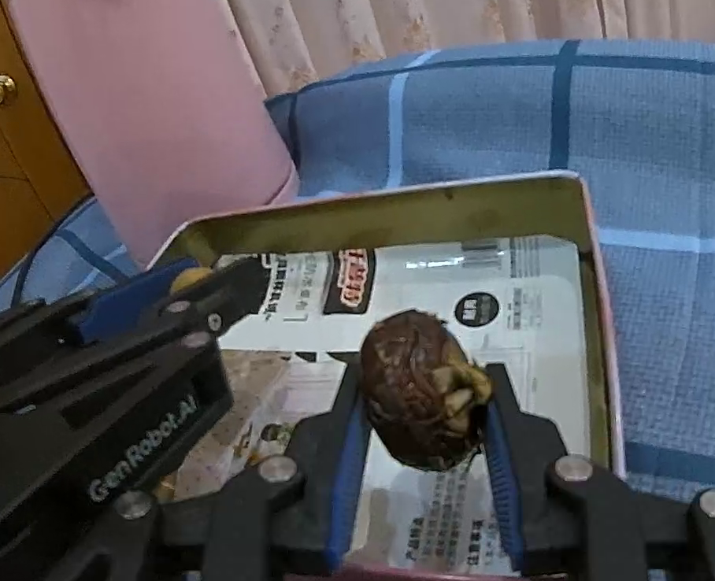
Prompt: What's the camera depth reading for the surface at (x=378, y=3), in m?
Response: 0.898 meters

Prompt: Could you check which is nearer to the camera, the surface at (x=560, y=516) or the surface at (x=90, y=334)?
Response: the surface at (x=560, y=516)

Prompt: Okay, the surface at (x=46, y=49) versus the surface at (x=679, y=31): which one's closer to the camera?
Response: the surface at (x=46, y=49)

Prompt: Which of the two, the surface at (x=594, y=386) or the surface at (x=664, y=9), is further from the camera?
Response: the surface at (x=664, y=9)

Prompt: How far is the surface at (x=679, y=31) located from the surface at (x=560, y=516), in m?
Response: 1.851 meters

